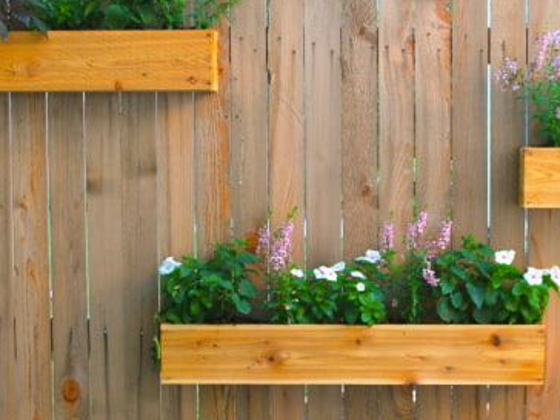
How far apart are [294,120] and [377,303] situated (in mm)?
569

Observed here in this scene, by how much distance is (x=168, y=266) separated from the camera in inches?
111

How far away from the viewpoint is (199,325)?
9.04ft

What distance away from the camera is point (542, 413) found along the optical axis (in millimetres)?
2901

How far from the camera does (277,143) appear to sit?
293 cm

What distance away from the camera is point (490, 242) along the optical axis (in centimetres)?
289

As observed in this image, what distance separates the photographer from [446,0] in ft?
9.51

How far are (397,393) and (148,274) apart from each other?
0.77 meters

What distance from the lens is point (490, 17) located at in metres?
2.89

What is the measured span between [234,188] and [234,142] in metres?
0.13

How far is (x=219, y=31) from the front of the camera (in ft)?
9.61

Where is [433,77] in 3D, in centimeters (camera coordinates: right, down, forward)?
(42, -36, 290)

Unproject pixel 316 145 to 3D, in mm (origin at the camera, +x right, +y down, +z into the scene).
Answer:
(100, -177, 2922)

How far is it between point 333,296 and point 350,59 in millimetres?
659

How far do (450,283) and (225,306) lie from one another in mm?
599

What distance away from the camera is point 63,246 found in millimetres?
2967

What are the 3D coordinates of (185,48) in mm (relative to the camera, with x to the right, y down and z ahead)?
(-246, -421, 2794)

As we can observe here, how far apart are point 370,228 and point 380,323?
297mm
